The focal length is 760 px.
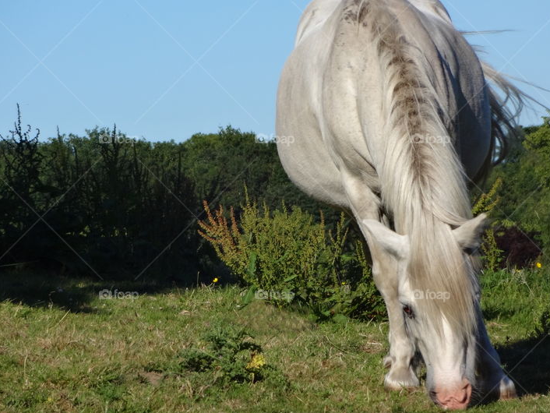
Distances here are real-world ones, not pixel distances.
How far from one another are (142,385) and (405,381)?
161 cm

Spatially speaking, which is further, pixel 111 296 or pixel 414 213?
pixel 111 296

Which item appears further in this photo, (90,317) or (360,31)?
(90,317)

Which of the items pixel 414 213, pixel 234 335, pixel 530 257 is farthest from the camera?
pixel 530 257

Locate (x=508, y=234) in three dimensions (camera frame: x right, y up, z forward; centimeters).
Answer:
(696, -85, 2280)

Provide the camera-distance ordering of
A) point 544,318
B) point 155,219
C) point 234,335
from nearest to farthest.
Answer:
point 234,335 < point 544,318 < point 155,219

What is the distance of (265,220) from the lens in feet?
25.2

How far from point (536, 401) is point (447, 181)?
146 cm

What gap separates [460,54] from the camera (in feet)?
18.9

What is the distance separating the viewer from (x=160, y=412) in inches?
158

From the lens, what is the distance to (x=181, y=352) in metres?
4.72

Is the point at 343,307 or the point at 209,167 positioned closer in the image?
the point at 343,307

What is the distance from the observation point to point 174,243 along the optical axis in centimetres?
947

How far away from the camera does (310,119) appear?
19.4ft

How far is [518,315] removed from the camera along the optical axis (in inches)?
270

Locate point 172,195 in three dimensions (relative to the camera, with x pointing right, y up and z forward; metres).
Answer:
(-1.34, 0.15, 9.87)

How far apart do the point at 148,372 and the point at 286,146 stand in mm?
2577

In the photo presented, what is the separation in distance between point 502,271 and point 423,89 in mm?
4778

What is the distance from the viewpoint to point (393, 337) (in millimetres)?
4935

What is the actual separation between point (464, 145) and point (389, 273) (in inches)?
52.3

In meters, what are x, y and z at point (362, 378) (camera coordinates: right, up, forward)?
(0.56, -1.11, 4.93)

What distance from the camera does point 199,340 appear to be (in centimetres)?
544

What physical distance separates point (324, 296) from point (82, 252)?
3.38 metres
